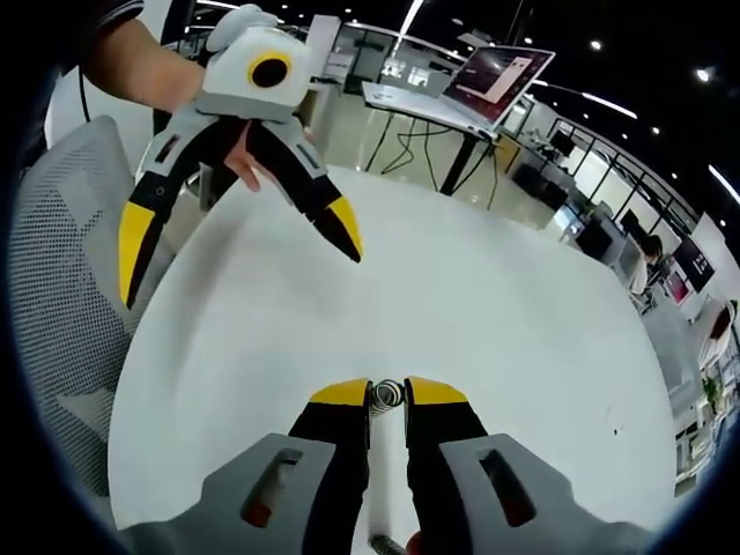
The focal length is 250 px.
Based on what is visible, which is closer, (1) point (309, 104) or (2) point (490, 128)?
(2) point (490, 128)

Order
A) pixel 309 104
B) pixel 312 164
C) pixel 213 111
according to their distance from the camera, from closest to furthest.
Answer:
pixel 213 111, pixel 312 164, pixel 309 104

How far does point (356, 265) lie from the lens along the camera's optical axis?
0.256 meters

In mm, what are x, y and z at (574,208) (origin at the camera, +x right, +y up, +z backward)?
(4056, 1362, -3810)

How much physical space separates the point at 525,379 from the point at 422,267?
17.7 centimetres

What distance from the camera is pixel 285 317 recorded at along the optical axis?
19.0 cm

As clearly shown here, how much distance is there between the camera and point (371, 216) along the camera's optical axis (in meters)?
0.327

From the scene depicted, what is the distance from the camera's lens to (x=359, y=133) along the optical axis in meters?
2.792

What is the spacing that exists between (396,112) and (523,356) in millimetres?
418

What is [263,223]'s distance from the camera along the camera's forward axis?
256mm

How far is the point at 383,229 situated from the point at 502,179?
15.427 ft

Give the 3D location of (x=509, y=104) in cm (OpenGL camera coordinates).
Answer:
(24.8, 32.6, -33.9)

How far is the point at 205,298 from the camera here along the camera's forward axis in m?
0.173

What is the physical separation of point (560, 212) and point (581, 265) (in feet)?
16.097

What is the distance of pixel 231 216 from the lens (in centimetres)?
25.0

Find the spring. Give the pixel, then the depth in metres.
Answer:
(390, 394), 0.114 metres

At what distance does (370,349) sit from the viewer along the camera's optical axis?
0.194 meters

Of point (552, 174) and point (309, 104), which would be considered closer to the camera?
point (309, 104)
